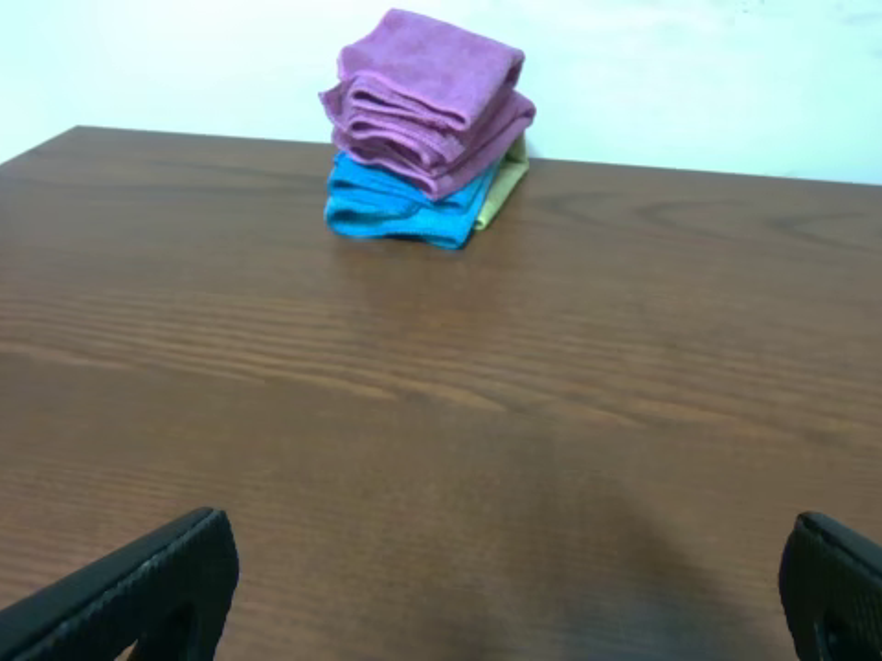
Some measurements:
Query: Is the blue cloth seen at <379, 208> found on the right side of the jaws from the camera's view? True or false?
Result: False
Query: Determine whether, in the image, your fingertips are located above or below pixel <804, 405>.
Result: Below
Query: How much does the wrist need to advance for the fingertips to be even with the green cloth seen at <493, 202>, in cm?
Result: ~42.7 cm
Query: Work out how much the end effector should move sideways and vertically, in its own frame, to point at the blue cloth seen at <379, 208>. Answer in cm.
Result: 9.5 cm left, then 4.3 cm down
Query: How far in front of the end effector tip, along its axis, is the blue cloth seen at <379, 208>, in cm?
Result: ~37.6 cm
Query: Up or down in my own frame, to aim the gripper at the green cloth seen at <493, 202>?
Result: Down
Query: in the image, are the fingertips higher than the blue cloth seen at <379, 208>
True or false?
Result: False
